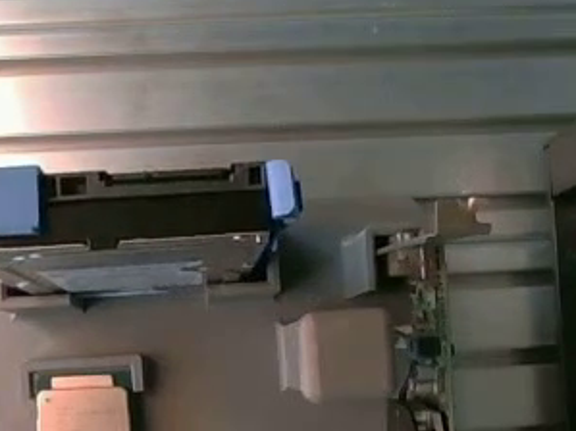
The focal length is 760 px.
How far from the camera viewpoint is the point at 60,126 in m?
0.388

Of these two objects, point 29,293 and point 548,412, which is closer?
point 29,293

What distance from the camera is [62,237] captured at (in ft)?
0.727

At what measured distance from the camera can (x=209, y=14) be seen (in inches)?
16.02

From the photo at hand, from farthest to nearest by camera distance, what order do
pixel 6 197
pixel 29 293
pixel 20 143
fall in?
pixel 20 143, pixel 29 293, pixel 6 197

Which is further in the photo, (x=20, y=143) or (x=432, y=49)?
(x=432, y=49)

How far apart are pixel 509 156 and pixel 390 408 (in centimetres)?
15.4

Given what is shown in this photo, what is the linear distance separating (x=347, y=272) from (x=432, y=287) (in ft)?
0.220

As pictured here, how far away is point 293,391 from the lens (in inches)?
14.39

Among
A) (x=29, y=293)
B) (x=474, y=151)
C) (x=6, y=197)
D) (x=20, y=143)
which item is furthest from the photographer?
(x=474, y=151)

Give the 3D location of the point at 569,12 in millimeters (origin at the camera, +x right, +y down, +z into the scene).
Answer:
(147, -105, 430)

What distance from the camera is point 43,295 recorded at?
32.3cm

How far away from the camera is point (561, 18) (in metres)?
0.429

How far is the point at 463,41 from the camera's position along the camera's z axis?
0.421 meters

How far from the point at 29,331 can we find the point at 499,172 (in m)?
0.252

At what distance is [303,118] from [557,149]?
0.125 meters

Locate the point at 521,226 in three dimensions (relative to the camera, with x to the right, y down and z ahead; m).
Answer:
(0.120, 0.006, 0.406)

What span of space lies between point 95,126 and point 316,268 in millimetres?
134

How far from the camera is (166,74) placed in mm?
399

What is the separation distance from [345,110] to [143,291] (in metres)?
0.142

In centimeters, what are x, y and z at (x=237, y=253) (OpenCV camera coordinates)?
(-1.7, 1.3, 25.7)

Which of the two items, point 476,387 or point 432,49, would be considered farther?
point 432,49

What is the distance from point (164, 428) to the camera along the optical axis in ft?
1.165
